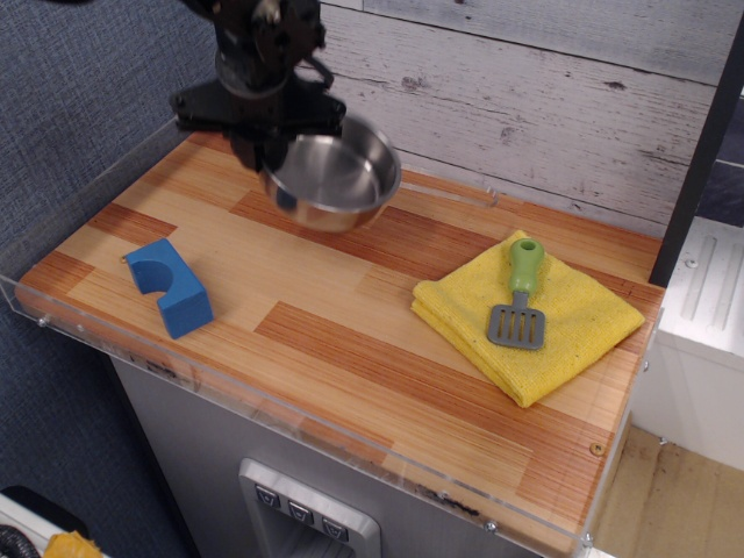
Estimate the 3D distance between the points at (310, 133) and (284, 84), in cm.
7.1
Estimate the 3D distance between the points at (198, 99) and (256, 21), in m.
0.120
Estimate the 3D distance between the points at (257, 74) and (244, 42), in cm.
2.1
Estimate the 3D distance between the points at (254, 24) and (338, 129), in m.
0.134
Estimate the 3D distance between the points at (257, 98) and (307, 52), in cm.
3.5
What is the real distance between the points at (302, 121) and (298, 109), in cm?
0.7
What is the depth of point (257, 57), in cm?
33.9
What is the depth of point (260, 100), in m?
0.388
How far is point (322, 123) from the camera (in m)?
0.434
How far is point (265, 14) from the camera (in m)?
0.307
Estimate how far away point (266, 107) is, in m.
0.396
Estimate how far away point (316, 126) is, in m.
0.433
